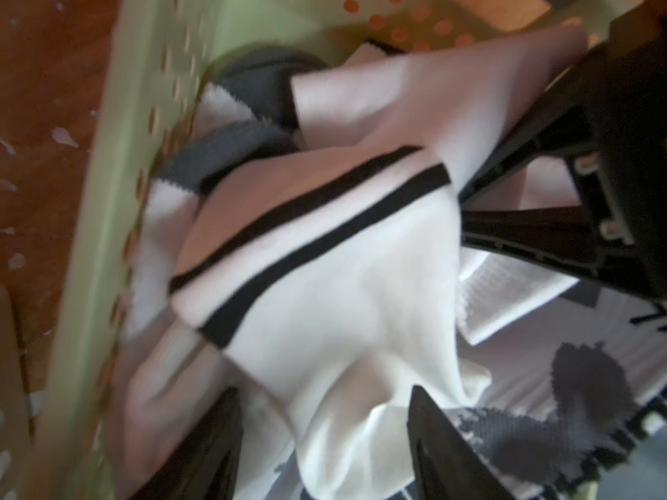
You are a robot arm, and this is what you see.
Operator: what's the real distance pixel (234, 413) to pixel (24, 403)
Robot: ~10.0 centimeters
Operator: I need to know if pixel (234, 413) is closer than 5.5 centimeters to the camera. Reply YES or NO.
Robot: NO
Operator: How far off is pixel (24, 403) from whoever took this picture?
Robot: Pixel (24, 403) sits about 11.1 centimeters away.
